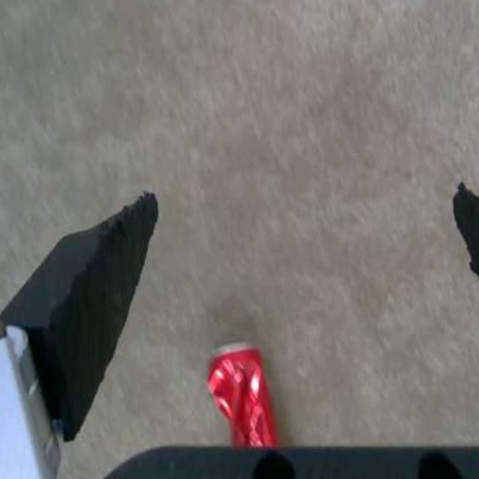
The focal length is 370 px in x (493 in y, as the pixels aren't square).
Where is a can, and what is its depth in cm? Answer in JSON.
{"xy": [243, 404], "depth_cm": 33.7}
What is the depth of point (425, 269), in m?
0.42
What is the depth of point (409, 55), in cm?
44.9
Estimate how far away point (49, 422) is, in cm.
7.2
